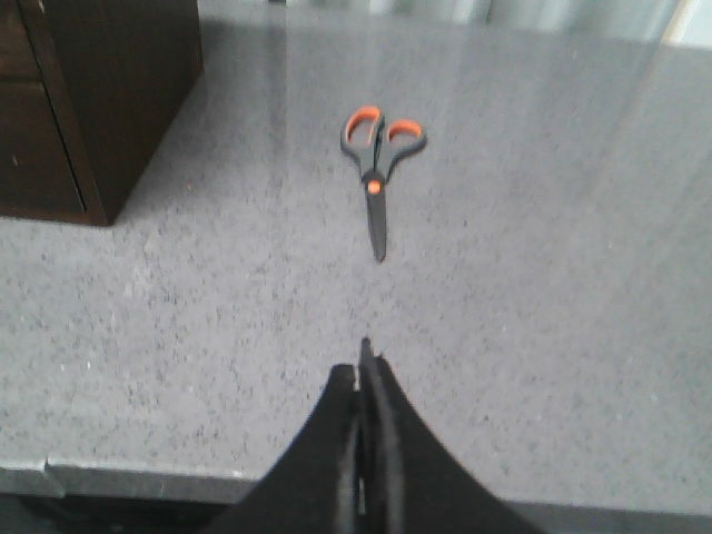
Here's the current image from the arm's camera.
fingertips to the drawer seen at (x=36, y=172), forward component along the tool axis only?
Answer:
25.3 cm.
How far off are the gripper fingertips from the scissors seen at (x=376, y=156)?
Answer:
38.1 cm.
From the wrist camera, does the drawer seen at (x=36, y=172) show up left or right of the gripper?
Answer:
Left.
